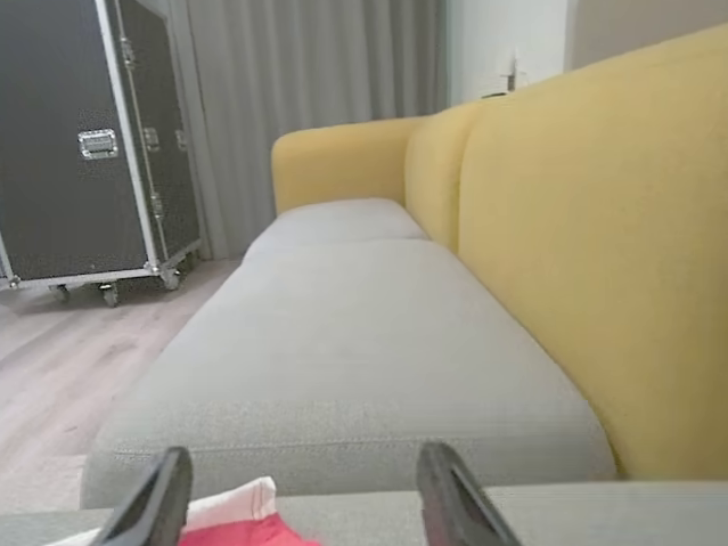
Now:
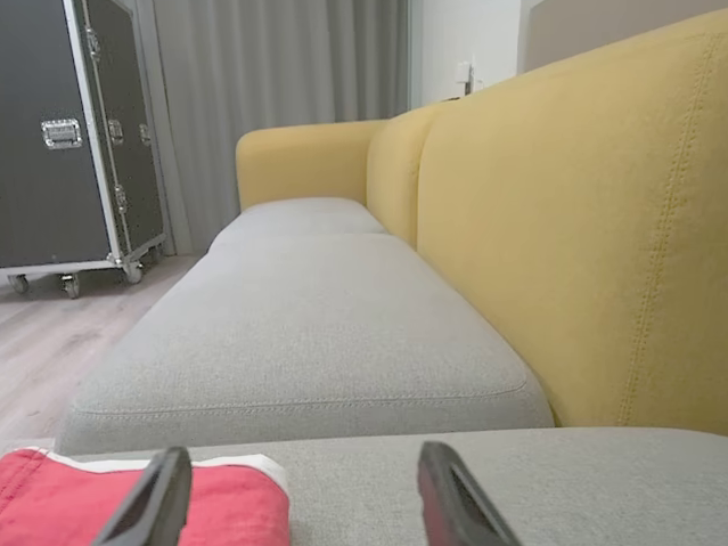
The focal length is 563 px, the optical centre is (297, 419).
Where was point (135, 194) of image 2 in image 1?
[171, 201]
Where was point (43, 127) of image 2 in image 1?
[80, 138]
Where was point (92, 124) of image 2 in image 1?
[128, 133]
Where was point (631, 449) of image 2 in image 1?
[712, 519]
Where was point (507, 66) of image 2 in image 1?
[553, 57]
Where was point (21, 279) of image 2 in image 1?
[61, 289]
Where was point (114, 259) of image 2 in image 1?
[151, 267]
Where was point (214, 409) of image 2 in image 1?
[243, 449]
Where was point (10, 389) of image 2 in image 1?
[49, 403]
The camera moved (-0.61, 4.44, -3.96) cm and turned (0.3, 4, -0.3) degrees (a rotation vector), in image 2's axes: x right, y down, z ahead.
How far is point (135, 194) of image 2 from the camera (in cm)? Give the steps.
In image 1: (171, 201)
Lens distortion: small
Corrected for the turn = (171, 201) rotated by (-0.3, -4, 0.3) degrees = (130, 200)
Disparity in y = 200 - 194 = 6 px, too small to triangulate
Depth ≈ 277.2 cm
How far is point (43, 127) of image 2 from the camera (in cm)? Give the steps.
In image 1: (80, 138)
Lens distortion: small
Corrected for the turn = (80, 138) rotated by (-0.3, -4, 0.3) degrees = (36, 132)
Disparity in x = 36 - 43 = -7 px, too small to triangulate
Depth ≈ 227.8 cm
